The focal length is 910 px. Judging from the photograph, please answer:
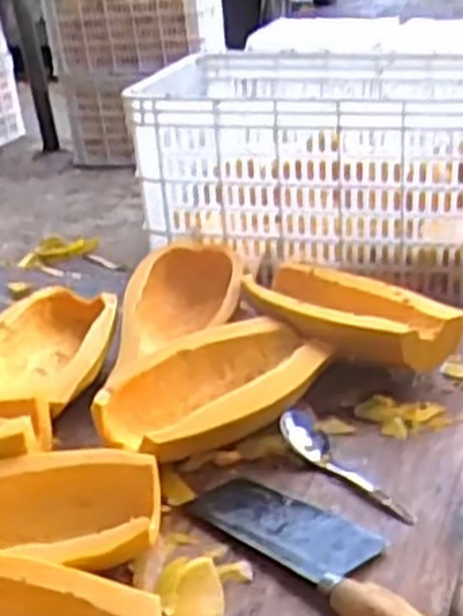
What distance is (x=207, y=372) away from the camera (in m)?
0.905

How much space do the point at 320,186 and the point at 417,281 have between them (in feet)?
0.608

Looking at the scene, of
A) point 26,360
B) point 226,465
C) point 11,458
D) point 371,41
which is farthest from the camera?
point 371,41

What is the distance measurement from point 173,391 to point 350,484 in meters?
0.200

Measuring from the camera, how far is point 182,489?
799mm

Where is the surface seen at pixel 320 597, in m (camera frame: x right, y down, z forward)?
(0.065, 0.213, 0.651)

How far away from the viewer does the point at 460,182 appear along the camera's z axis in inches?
45.90

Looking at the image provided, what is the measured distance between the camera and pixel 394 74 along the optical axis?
1.449 meters

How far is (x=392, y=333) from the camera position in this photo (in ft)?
2.955

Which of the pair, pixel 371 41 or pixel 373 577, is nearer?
pixel 373 577

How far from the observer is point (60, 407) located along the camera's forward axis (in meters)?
0.883

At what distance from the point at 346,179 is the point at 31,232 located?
1570mm

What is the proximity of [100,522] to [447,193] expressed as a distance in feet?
2.222

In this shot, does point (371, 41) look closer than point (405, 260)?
No

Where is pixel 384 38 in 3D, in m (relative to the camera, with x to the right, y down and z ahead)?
(0.336, -0.591, 2.010)

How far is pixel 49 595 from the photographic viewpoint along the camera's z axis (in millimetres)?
615

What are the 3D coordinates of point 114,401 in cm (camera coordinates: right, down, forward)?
(-10.7, 8.5, 83.0)

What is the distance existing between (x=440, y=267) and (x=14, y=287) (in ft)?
1.893

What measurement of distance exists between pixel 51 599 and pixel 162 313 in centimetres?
50.2

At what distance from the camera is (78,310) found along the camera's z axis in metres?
1.068

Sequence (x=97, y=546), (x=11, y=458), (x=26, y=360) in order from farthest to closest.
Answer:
(x=26, y=360) > (x=11, y=458) > (x=97, y=546)

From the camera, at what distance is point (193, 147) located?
1270 millimetres

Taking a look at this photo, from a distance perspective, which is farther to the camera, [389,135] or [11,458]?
[389,135]
